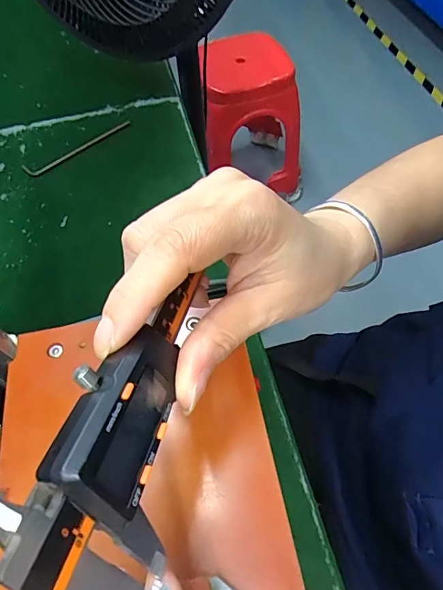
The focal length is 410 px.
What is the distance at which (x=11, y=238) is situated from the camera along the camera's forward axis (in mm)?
443

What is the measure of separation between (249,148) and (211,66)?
43.7 cm

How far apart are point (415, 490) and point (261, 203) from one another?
165 mm

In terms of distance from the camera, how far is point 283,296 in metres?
0.170

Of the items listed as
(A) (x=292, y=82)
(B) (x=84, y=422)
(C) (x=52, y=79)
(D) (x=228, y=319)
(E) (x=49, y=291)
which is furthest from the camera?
(A) (x=292, y=82)

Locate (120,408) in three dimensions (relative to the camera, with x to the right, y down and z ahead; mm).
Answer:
(-29, 33, 120)

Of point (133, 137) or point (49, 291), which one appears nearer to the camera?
point (49, 291)

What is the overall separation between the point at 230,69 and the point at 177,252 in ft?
4.179

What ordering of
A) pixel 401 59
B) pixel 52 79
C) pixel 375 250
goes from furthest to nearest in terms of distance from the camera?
pixel 401 59 → pixel 52 79 → pixel 375 250

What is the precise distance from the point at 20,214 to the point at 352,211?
38.4 cm

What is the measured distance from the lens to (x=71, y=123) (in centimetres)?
54.7

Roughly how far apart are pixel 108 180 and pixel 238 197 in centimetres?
38.8

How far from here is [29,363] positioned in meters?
0.242

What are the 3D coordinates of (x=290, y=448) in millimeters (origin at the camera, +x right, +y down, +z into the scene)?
(54, 119, 316)

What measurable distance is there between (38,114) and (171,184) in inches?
9.57

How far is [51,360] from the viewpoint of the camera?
244mm

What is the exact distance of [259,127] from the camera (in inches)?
60.42

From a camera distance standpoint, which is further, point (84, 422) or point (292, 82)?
point (292, 82)

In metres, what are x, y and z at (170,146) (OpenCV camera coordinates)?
(-0.064, -0.184, 0.508)

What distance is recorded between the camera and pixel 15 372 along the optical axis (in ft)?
0.784

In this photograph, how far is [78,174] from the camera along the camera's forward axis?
0.494 meters

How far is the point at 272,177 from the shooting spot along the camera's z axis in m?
1.319

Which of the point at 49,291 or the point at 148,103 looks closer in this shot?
the point at 49,291
